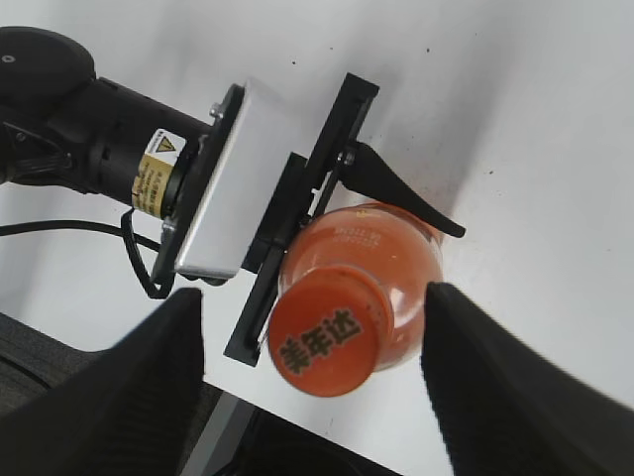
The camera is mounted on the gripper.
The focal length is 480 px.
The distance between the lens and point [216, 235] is 0.17 meters.
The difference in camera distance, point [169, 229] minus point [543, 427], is 0.11 meters.
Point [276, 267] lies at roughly 0.24 meters from the camera.
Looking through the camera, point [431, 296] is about 0.11 meters away.
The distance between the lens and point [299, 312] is 0.12 meters.
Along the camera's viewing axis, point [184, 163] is 0.23 meters out.
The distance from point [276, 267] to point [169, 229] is 0.08 meters.
